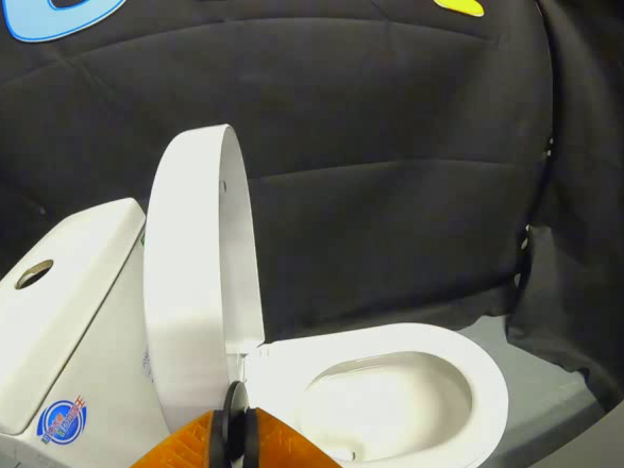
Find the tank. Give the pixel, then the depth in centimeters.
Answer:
(34, 317), 19.3 centimeters

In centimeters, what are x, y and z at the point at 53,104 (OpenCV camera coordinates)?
(-54.5, -36.1, 55.1)

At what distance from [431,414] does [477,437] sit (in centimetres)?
15.9

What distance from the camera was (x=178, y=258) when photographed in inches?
5.22

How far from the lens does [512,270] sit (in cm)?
115.2

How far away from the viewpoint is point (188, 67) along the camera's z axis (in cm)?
60.7

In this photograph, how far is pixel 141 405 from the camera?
29.3cm

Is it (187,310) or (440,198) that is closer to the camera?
(187,310)

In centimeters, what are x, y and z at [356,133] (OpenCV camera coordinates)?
(11.2, -26.7, 76.6)

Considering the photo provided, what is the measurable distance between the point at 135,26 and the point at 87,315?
2.233 ft

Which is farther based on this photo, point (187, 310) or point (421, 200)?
point (421, 200)

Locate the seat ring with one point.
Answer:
(482, 393)

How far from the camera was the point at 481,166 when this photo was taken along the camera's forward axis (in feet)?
2.874

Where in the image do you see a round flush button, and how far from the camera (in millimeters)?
(34, 273), 273 millimeters

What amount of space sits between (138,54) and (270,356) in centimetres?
74.0

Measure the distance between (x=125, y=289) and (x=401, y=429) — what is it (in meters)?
0.566

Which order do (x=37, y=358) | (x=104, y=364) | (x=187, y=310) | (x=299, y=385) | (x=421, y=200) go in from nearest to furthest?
(x=187, y=310) < (x=37, y=358) < (x=104, y=364) < (x=299, y=385) < (x=421, y=200)

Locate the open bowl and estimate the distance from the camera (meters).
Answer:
(385, 408), 0.577 meters

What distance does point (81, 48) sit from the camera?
0.507 m

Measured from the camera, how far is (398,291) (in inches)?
41.24

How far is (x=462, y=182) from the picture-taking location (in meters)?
0.892
